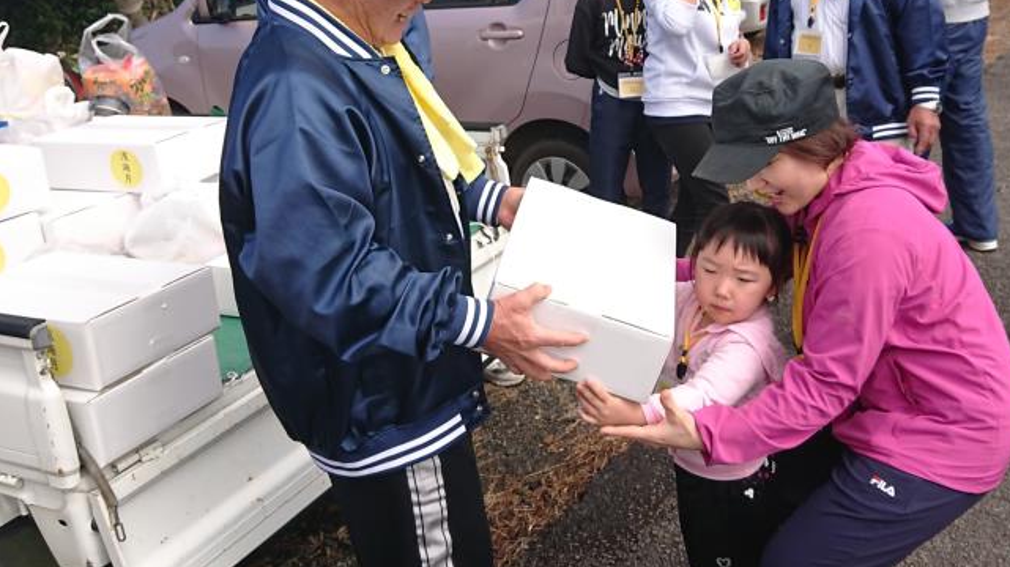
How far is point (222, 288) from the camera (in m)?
2.793
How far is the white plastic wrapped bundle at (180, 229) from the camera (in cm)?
280.5
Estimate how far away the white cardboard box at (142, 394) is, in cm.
208.2
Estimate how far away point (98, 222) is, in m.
2.832
